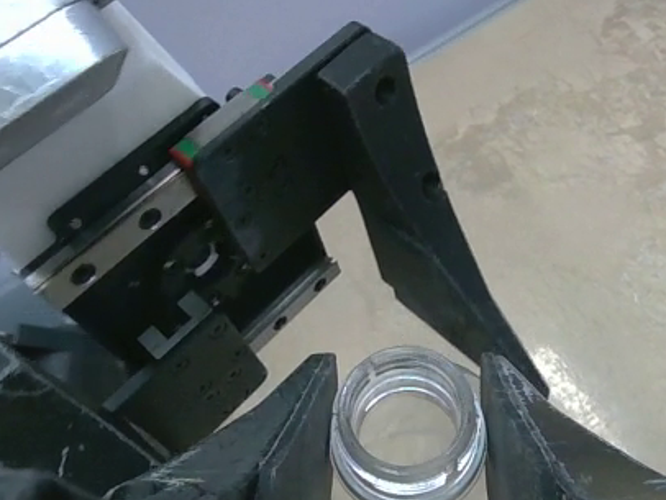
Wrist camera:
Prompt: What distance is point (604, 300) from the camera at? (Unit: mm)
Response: 432

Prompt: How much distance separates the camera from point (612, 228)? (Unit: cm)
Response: 46.0

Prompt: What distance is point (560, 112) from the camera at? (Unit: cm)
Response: 54.0

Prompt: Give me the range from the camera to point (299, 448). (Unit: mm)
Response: 97

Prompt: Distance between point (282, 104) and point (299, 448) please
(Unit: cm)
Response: 9.6

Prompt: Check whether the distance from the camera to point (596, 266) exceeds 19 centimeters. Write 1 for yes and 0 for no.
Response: 1

